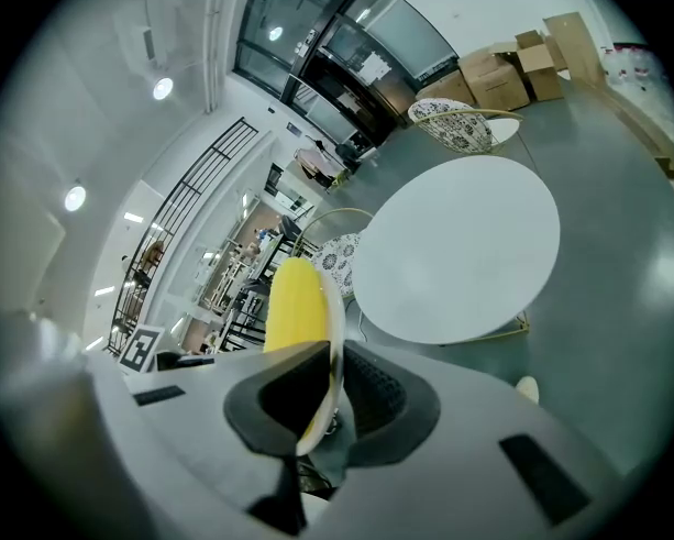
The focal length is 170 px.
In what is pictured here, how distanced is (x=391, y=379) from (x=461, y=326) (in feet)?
0.681

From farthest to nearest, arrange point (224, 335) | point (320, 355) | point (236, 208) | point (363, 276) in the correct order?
point (236, 208) → point (224, 335) → point (363, 276) → point (320, 355)

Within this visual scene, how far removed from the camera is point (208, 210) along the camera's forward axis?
348.0 centimetres

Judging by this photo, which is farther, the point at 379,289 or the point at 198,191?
the point at 198,191

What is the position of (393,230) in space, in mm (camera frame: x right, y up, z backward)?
(159, 112, -448)

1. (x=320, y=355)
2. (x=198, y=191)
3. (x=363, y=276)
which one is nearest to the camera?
(x=320, y=355)

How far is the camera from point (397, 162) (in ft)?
7.895

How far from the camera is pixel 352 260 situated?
34.07 inches

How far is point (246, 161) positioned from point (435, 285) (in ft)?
17.428

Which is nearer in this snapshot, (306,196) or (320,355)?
(320,355)

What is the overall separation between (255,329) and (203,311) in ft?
7.184

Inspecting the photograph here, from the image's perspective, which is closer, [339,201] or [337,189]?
[339,201]

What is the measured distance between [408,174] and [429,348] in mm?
2219

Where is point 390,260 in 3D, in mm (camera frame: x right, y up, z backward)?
(133, 24, -397)

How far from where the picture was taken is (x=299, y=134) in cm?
357.0

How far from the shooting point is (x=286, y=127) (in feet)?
11.328

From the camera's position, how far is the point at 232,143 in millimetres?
3482

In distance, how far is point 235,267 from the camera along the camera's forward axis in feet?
13.240

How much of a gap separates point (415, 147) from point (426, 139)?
0.755 feet

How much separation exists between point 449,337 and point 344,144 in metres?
4.752

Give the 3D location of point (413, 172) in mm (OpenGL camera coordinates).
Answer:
(1053, 1334, -1942)

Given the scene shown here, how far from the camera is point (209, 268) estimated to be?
12.612ft

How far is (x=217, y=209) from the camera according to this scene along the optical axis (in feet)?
12.646
